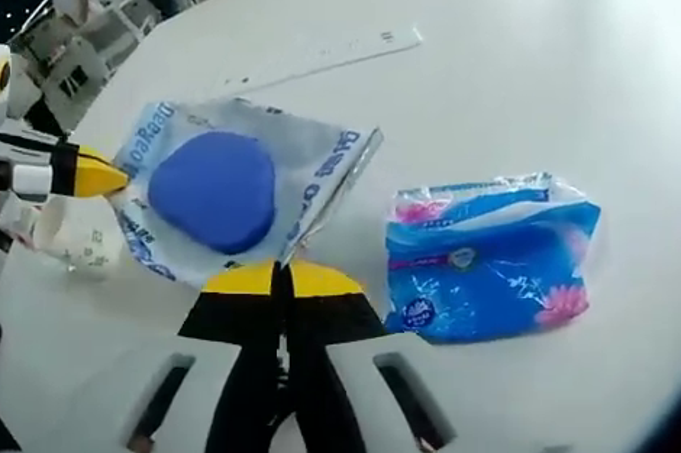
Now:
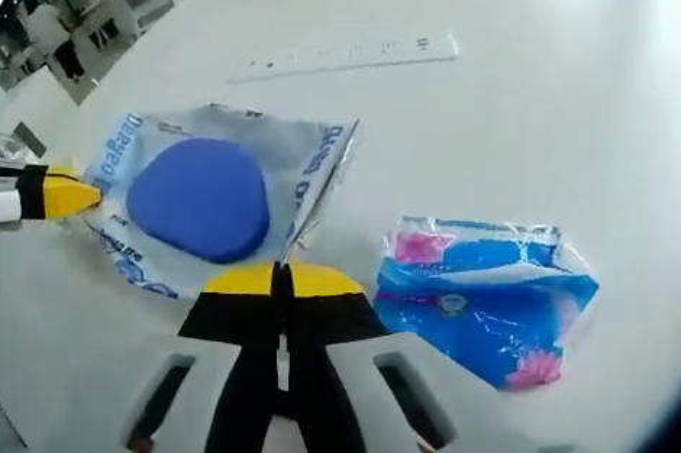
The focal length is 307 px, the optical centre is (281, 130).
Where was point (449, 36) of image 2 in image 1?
[414, 28]
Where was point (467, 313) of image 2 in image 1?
[478, 264]
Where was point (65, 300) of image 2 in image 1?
[76, 337]
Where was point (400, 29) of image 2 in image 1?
[363, 28]
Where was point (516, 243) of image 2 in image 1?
[509, 193]
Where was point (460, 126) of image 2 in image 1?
[434, 103]
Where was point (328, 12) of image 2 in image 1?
[292, 24]
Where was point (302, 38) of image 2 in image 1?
[271, 51]
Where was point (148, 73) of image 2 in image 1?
[126, 107]
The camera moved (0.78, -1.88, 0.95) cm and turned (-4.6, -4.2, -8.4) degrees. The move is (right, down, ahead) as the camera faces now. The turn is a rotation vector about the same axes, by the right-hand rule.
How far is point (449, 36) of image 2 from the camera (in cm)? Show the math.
Same point in image 1: (414, 28)
Lens distortion: too large to triangulate
Estimated depth ≈ 31.7 cm
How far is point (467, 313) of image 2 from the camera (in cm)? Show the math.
Same point in image 1: (478, 264)
Lens distortion: too large to triangulate
Estimated depth ≈ 12.1 cm
